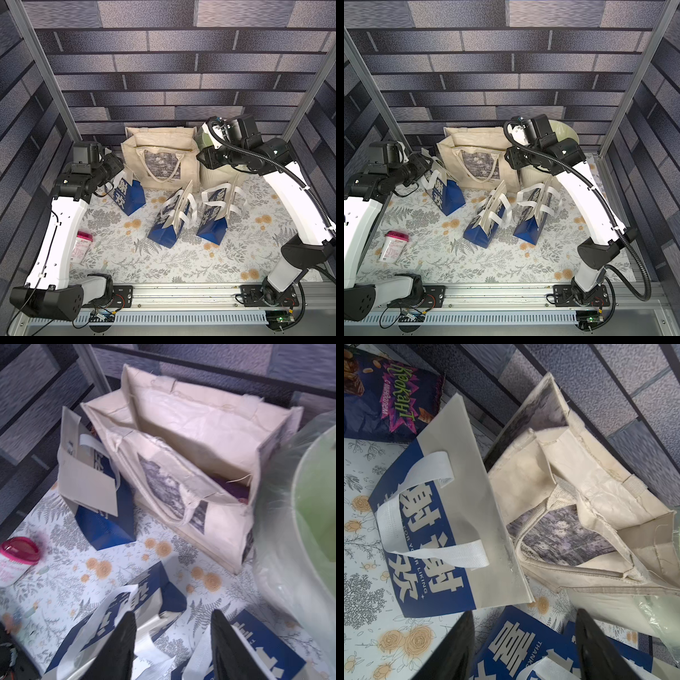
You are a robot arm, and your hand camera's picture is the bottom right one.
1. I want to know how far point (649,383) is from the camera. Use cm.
About 35.0 cm.
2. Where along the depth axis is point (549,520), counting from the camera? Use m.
About 0.320 m.
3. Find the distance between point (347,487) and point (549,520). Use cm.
About 34.8 cm.
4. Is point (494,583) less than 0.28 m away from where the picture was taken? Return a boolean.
True
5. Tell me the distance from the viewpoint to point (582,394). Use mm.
About 403 mm.
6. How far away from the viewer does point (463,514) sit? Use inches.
About 7.8 in.
